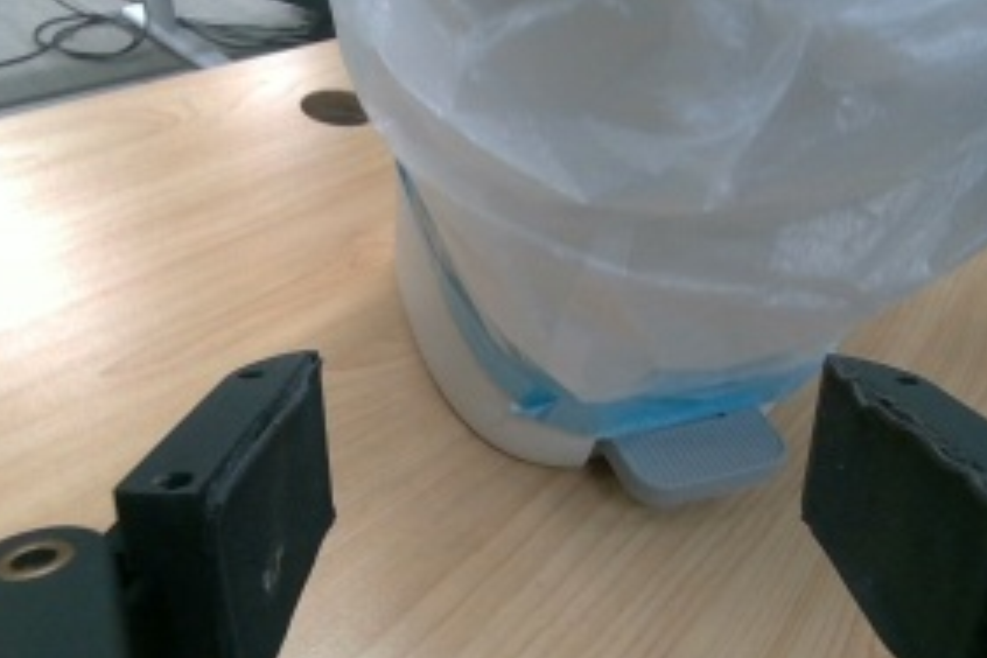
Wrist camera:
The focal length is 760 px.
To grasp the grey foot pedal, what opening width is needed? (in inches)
1.2 in
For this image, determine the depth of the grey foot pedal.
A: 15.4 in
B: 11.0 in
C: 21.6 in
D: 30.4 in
B
